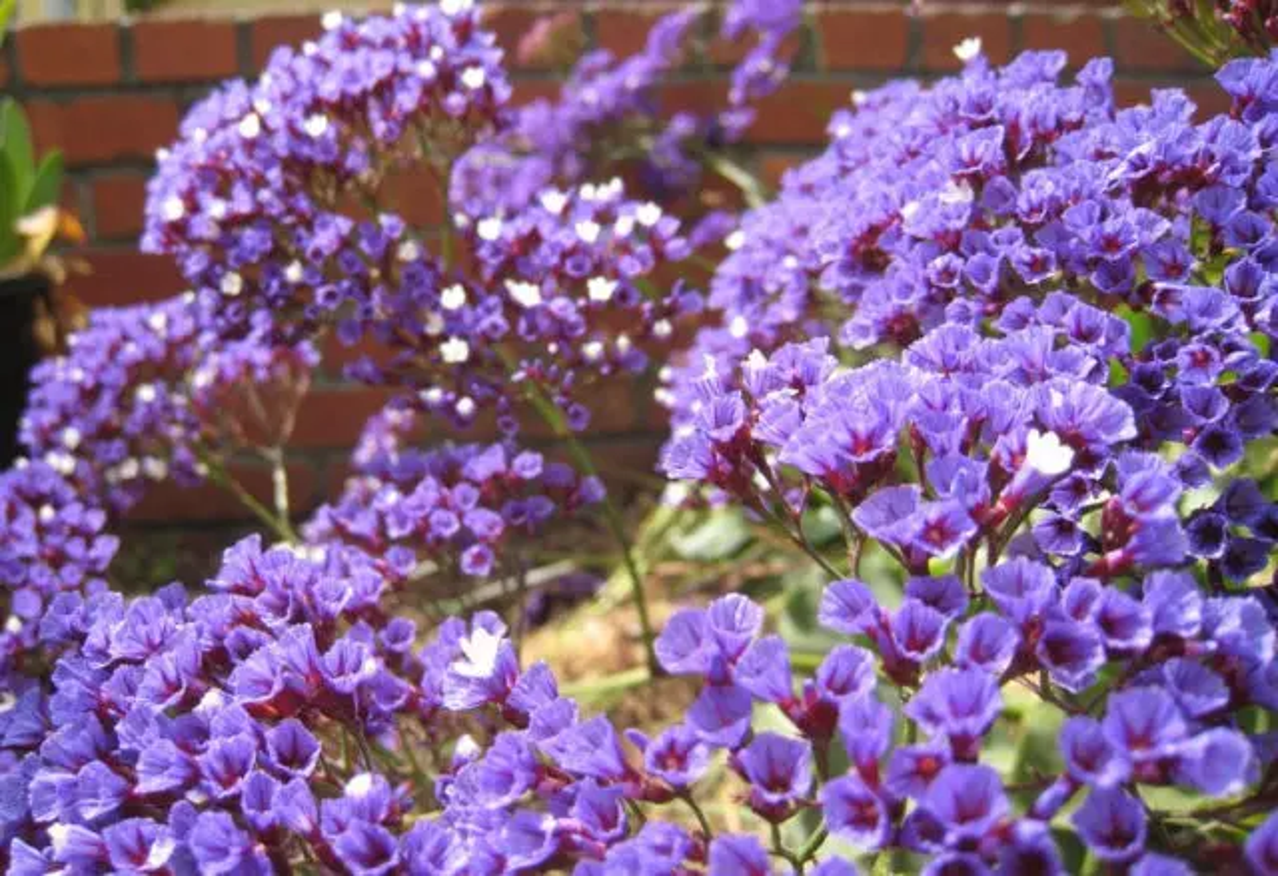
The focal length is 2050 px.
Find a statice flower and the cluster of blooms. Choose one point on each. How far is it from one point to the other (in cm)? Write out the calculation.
Statice flower: pixel (448, 501), depth ≈ 65.0 cm
Cluster of blooms: pixel (536, 306), depth ≈ 66.7 cm
Offset in the image plane ≈ 6.9 cm
Depth offset = 66.7 - 65.0 = 1.7 cm
Distance = √(offset in the image plane² + depth offset²) = √(6.9² + 1.7²) = 7.1 cm
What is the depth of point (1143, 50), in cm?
94.7
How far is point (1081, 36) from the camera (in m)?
0.944
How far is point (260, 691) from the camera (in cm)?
50.5
